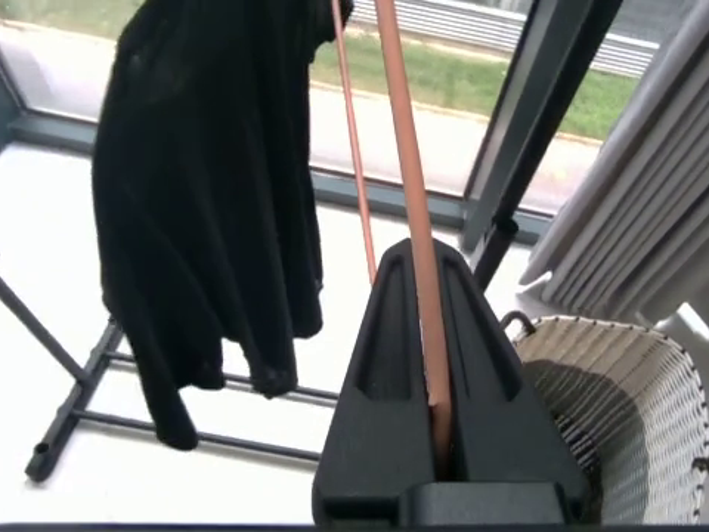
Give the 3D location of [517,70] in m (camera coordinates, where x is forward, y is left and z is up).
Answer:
(1.085, -0.379, 0.453)

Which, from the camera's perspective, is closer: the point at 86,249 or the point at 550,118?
the point at 550,118

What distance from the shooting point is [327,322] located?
1269 mm

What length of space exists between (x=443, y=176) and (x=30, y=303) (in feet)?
3.834

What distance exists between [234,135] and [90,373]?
2.915 ft

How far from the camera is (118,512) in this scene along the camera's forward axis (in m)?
0.977

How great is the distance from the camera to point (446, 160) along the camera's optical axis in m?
1.406

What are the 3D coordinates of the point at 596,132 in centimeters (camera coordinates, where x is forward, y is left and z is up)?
(119.6, -62.3, 34.4)

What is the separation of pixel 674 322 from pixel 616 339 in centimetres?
70.5

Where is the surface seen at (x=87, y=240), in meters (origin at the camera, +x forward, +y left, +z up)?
(1.356, 0.734, 0.072)

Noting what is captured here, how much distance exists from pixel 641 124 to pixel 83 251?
1.385 meters

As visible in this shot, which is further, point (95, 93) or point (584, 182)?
point (95, 93)

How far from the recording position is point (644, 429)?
826 mm

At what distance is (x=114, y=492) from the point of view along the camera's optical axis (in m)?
0.996

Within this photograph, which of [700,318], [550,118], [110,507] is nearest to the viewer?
[550,118]

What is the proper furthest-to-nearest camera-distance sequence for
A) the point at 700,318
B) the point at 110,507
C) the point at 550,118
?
the point at 700,318, the point at 110,507, the point at 550,118

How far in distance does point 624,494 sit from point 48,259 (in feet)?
4.752

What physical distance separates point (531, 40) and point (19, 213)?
1414 millimetres

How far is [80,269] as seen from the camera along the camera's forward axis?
1.301 meters

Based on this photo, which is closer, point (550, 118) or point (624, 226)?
point (550, 118)

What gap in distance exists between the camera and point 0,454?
40.19 inches

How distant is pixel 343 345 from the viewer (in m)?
1.235

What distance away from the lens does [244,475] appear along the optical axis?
40.81 inches
